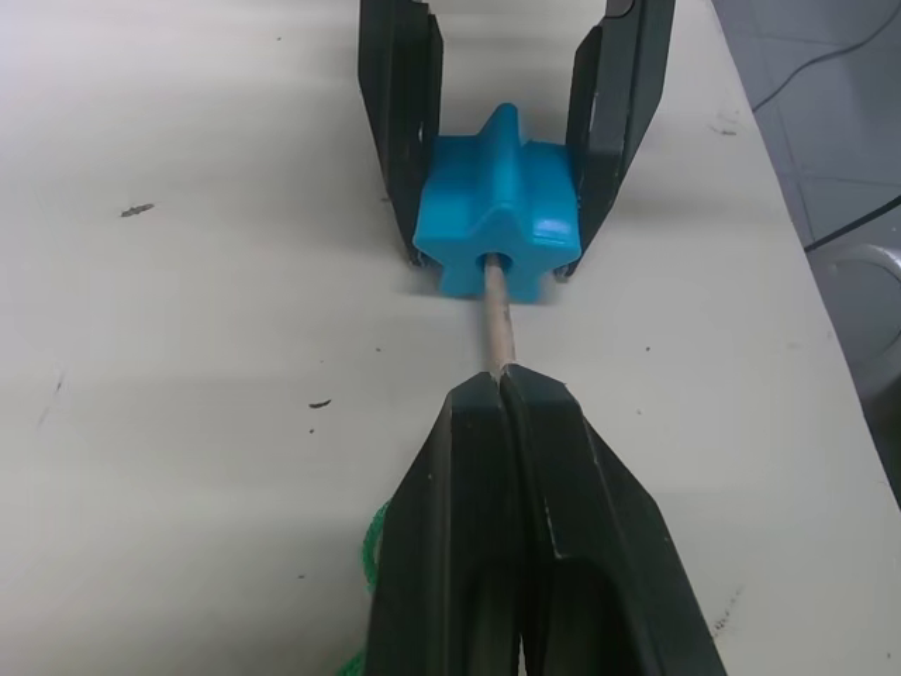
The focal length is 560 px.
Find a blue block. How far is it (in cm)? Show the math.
Position in the image: (496, 202)
Endpoints: (421, 194), (578, 209)
Span in the image = √((578 - 421)² + (209 - 194)²) = 158 px
Physical span ≈ 3.3 cm
Depth = focal length · physical span / span in the image = 560 · 3.3 / 158 = 11.7 cm
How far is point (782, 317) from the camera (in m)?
0.135
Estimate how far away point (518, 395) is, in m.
0.077
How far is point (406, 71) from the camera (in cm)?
11.2
